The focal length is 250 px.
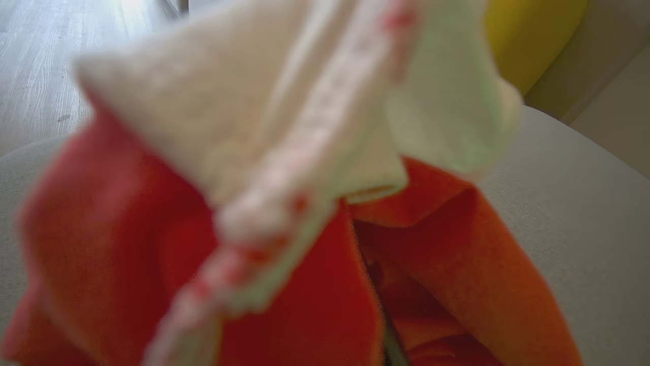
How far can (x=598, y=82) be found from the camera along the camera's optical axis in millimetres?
695

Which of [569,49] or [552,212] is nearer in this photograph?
[552,212]

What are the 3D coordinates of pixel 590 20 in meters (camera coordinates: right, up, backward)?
(0.751, 0.459, -0.665)

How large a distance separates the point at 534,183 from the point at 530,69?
0.574m

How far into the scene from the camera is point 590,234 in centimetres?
28.8

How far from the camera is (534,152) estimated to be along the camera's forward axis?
0.414 metres

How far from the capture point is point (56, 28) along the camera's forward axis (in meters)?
1.042

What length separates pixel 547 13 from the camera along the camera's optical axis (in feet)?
1.924

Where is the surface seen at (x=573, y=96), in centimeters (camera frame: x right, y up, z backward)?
(76.7, 26.7, -74.7)

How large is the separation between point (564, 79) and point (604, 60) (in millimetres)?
98

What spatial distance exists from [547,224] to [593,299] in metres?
0.085

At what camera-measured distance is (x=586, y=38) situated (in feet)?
2.258

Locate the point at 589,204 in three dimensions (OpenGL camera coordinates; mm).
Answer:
(370, -29, -339)

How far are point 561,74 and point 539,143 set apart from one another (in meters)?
0.535

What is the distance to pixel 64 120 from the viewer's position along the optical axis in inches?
27.62

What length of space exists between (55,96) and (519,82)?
1.420 metres

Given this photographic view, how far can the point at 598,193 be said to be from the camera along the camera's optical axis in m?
0.370

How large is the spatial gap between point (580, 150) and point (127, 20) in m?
1.866

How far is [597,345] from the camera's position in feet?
0.600
